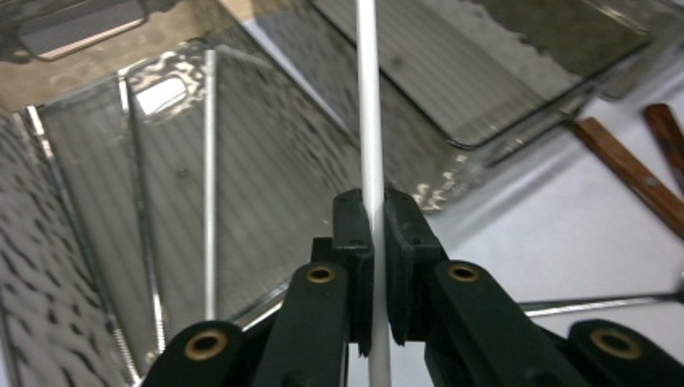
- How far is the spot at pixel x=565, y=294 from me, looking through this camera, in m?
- approximately 0.205m
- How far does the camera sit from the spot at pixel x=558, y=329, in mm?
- approximately 195mm
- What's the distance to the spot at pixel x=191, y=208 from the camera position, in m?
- approximately 0.230m
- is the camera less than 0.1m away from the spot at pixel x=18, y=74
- no
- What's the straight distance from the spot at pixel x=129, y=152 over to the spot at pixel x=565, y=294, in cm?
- approximately 30.3cm
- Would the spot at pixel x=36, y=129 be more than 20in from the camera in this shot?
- no
